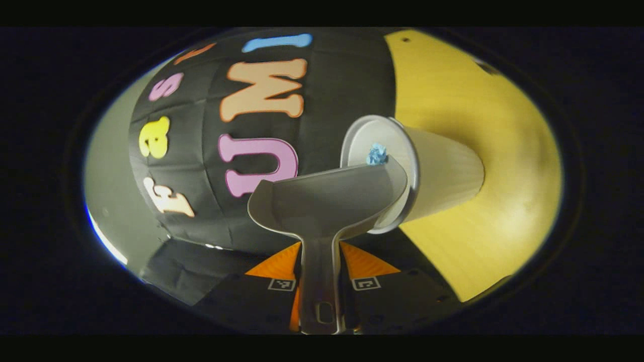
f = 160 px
Find how much deeper the spot at (336, 259) is than the spot at (334, 299) in this image. In inches, please.
roughly 0.9 in
If I'm looking through this camera, how far away is the spot at (378, 279)? In inches, please.
roughly 2.6 in
The spot at (362, 274) from the spot at (276, 285), distance? In inches, please.
roughly 1.9 in
Could you estimate how far the spot at (276, 285) is from the camera? In inches, please.
roughly 2.5 in
how far between the spot at (379, 286) and the spot at (336, 259)
In inches, please.
roughly 1.5 in
